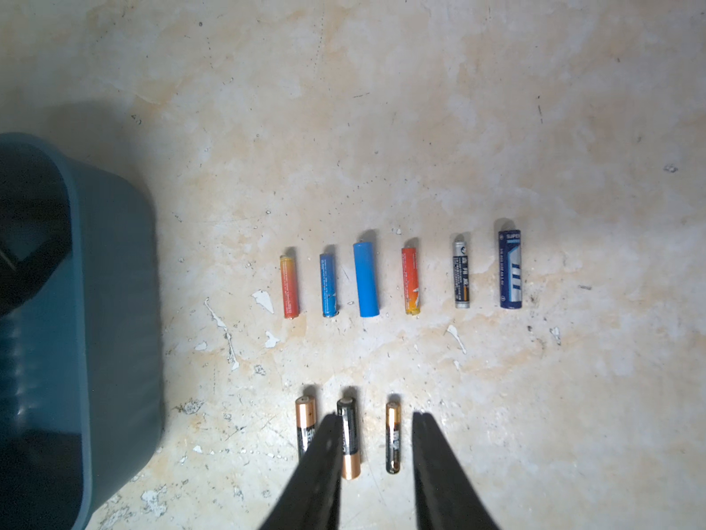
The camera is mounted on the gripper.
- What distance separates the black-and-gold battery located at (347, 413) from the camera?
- 208 millimeters
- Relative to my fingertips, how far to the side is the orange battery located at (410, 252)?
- right: 30 millimeters
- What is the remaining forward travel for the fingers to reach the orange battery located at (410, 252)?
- 123 millimeters
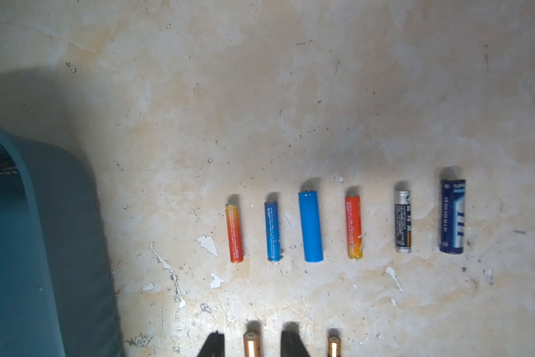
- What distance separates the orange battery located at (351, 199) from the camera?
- 178 millimeters
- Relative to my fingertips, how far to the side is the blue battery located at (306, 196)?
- right: 46 millimeters
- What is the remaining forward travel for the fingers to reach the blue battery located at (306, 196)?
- 100 millimeters
